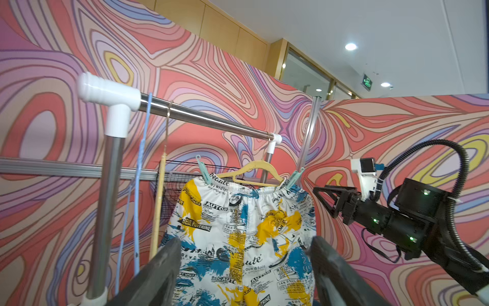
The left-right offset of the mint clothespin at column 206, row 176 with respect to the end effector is 106 millimeters left.
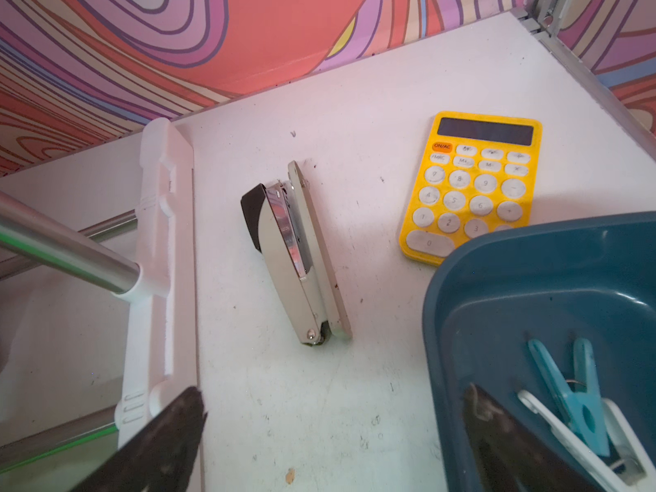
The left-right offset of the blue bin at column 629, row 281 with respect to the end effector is 185 millimeters right.
